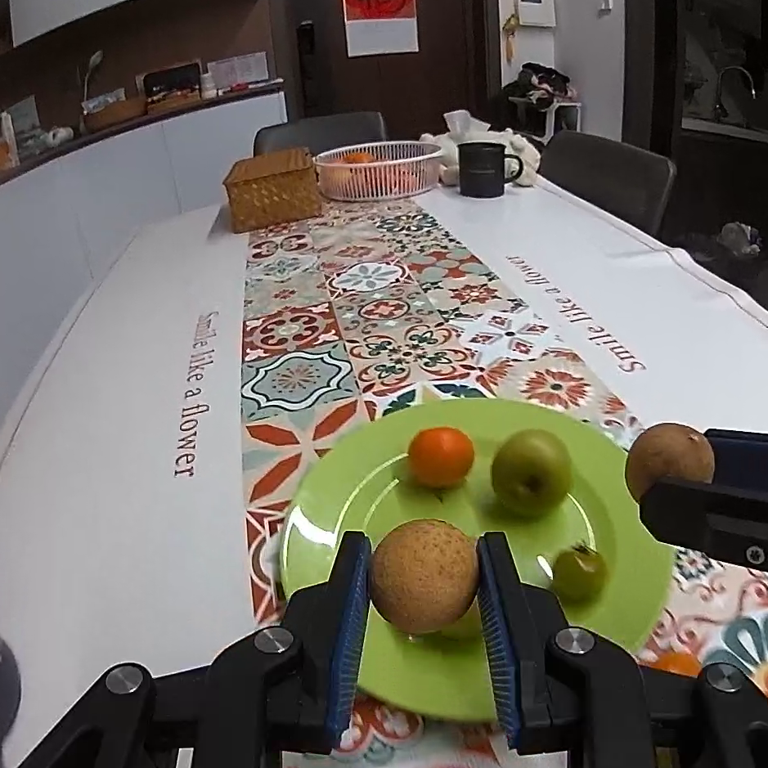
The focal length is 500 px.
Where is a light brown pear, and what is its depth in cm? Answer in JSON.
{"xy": [424, 576], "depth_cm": 10.9}
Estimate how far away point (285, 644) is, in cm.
8.0
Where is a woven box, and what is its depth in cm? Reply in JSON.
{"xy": [272, 191], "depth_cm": 76.0}
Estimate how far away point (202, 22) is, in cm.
140.6
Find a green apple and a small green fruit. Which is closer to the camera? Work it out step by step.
Green apple: pixel (532, 472), depth ≈ 27.1 cm
Small green fruit: pixel (580, 572), depth ≈ 23.6 cm
Compare the depths: 23.6 < 27.1
Closer: small green fruit
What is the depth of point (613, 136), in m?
1.714
